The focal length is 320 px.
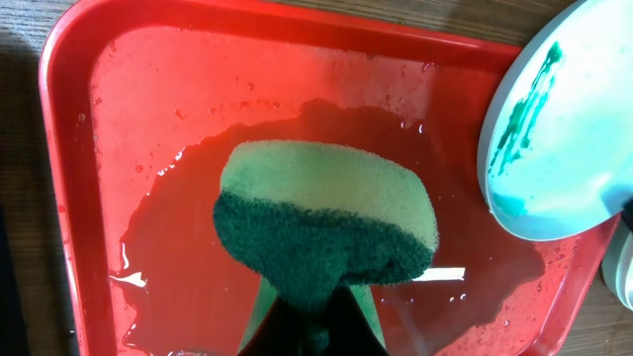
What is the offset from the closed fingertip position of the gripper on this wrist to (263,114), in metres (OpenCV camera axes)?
(-0.029, -0.070, 0.083)

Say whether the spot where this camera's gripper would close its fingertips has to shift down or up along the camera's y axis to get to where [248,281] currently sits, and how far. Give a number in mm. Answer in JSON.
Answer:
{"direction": "down", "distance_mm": 33}

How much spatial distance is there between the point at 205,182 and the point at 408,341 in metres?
0.218

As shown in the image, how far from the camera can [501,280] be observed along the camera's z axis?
0.282 metres

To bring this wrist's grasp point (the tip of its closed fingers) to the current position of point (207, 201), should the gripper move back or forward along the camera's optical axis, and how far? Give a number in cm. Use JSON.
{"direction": "forward", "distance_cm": 8.9}

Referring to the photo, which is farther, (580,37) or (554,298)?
(554,298)

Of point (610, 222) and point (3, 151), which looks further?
point (610, 222)

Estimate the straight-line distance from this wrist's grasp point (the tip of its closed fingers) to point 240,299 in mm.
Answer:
135

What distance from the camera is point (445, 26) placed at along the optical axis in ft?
0.632

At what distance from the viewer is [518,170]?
23.3 cm

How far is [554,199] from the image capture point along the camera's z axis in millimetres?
256

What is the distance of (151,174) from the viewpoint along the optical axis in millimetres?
171

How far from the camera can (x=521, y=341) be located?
32.4 cm

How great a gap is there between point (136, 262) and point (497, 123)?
23.3cm

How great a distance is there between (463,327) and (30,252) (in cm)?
32.3

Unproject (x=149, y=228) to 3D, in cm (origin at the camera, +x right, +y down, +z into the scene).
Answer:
(-9.5, 2.8, 18.0)

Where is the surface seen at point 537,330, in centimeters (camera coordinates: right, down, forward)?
(22.6, 15.6, 32.6)

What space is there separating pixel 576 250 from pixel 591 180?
0.080m

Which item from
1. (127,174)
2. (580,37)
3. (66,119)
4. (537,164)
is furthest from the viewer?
(537,164)

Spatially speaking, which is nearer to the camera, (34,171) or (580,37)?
(34,171)

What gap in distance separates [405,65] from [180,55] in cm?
12.5

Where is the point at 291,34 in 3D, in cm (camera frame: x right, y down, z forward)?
(-1.4, -7.4, 16.4)

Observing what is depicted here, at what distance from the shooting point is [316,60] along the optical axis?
0.176 meters

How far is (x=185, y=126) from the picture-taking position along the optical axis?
0.168 meters

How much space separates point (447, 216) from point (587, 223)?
122 millimetres

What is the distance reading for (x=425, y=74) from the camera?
0.197m

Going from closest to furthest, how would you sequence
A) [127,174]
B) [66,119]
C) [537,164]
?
[66,119] → [127,174] → [537,164]
